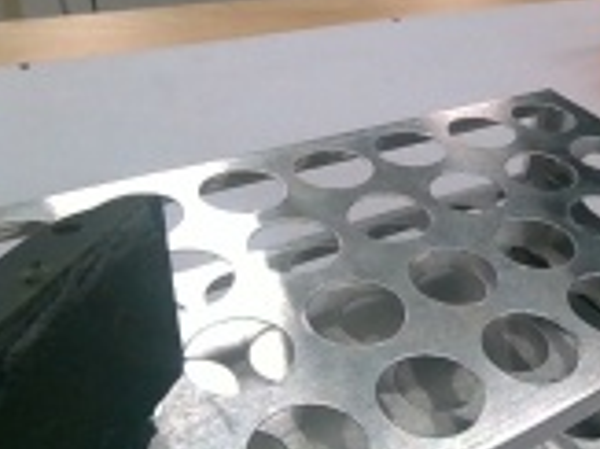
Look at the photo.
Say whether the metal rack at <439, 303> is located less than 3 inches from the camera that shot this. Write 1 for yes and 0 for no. 0
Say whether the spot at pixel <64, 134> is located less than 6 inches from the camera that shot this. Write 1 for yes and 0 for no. 0
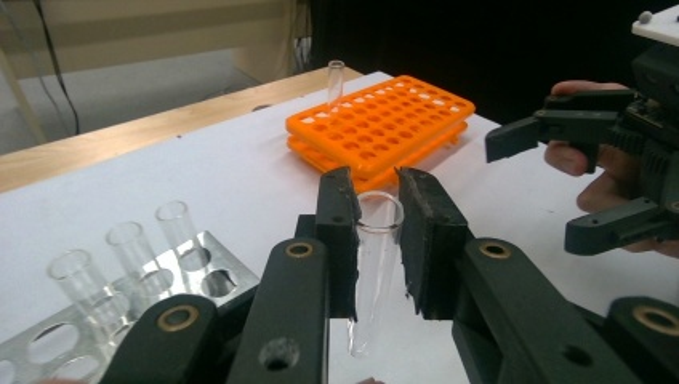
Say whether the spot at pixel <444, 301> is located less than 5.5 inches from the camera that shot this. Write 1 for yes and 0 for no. 1
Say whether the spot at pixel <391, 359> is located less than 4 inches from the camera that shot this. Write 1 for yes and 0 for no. 0
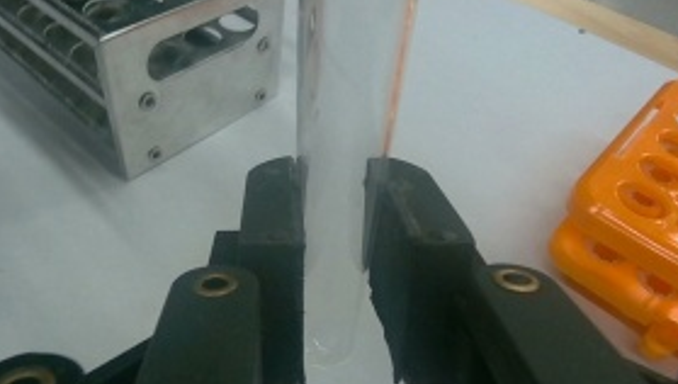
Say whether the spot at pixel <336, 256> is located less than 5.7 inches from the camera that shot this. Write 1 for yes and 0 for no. 1
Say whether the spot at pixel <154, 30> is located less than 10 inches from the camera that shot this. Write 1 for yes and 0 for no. 1
